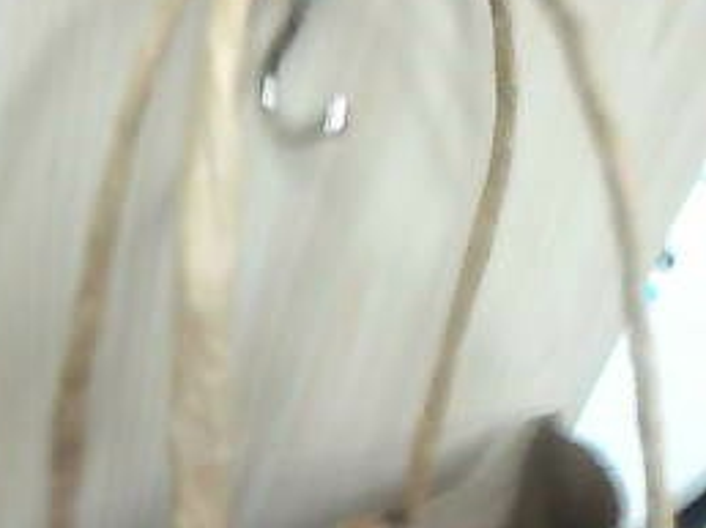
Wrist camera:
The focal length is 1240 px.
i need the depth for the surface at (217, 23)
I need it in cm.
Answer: 13.1 cm
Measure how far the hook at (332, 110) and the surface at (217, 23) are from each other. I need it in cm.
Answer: 3.8 cm
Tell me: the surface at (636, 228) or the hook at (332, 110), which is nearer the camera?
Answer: the hook at (332, 110)
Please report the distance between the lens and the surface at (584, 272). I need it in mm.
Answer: 239 mm
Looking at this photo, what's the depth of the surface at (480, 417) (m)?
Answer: 0.251 m
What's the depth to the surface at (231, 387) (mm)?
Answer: 188 mm
